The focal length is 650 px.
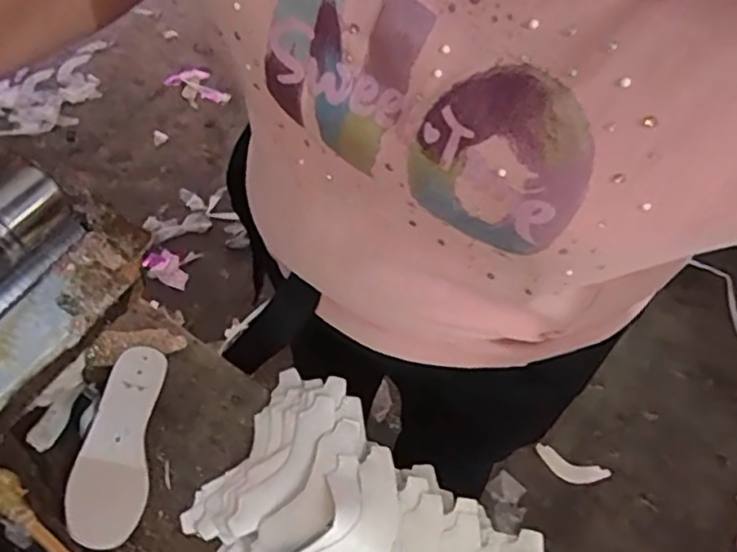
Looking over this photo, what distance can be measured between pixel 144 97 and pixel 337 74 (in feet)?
5.439

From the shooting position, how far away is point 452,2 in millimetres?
219

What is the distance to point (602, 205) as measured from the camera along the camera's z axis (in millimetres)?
220

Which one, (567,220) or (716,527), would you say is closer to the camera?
(567,220)

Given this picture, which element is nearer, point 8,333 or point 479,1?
point 479,1

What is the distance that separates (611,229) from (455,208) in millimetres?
57

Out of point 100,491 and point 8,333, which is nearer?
point 8,333

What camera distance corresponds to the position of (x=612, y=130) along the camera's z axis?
0.203 metres

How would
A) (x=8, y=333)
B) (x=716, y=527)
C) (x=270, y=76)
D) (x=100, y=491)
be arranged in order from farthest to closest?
(x=716, y=527) > (x=100, y=491) > (x=8, y=333) > (x=270, y=76)

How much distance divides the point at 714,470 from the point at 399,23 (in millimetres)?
1288

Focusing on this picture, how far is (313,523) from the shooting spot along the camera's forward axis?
0.455 meters

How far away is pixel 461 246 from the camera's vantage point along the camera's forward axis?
28.5 centimetres

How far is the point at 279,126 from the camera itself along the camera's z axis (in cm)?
30.6

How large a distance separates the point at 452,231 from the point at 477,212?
1.37 inches

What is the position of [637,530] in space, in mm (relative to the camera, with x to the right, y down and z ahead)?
(479, 454, 1176)

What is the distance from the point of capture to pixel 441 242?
0.954 feet

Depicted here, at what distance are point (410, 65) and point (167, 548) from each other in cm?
39.0

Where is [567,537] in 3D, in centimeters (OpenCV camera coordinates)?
(34.8, 46.0, 115.3)

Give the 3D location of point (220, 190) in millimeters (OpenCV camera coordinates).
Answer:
(-351, -203, 1543)

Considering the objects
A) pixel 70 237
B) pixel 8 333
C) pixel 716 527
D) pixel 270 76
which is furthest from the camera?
pixel 716 527

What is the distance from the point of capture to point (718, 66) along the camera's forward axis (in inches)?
7.22

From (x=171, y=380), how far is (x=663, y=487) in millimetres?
1038

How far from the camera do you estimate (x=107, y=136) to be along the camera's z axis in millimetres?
1687
